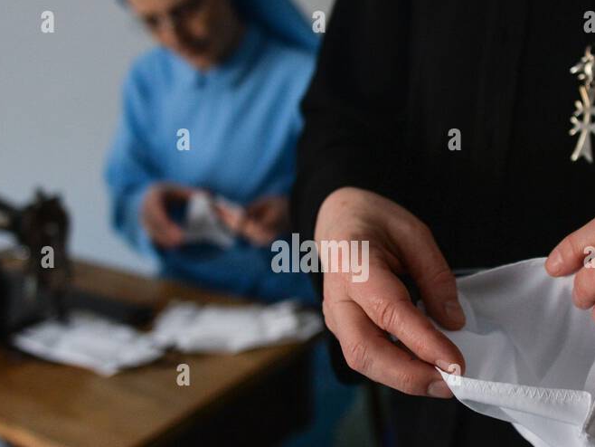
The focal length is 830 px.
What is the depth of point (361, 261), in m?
0.488
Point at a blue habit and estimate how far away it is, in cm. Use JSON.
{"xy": [236, 162], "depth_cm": 112.0}
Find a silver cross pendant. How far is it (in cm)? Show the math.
Position in the image: (589, 102)
Edges: (586, 161), (593, 46)
Size in the image = sqrt((593 - 586)**2 + (161 - 46)**2) = 115 px
Real size ~ 7.4 cm
Depth = focal length * real size / size in the image = 830 * 7.4 / 115 = 53.4 cm
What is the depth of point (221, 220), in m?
1.035
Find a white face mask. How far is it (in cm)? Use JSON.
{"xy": [562, 393], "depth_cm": 45.4}
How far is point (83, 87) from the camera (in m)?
1.491
